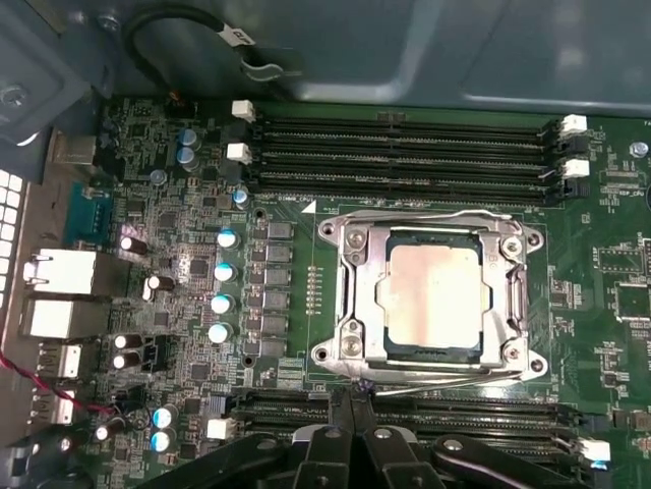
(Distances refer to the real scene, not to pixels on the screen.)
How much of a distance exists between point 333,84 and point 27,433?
19.7 centimetres

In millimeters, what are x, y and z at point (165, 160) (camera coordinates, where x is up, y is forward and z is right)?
(43, 193, -76)

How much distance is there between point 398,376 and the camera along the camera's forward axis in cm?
17.4

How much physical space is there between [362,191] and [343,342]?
0.069 m

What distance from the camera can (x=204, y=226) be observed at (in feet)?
0.615

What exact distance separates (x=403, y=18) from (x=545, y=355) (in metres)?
0.151

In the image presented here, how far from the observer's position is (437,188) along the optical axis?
0.613 feet

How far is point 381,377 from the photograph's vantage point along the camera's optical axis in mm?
174

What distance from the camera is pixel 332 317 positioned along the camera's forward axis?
0.180 metres

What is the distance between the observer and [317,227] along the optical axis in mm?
187

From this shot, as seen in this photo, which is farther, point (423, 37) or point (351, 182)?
point (351, 182)

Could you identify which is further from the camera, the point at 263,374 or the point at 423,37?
the point at 263,374

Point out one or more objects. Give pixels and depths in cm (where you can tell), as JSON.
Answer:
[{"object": "thin wire lever", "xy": [391, 391]}, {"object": "metal-framed socket", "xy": [351, 294], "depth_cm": 17.7}, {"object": "cpu", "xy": [432, 294], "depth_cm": 17.4}]

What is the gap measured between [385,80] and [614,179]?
4.69 inches

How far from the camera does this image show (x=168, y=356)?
17.8 cm

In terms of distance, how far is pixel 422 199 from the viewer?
0.187m

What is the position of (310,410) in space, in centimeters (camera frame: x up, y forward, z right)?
(-6.8, 17.1, -0.6)
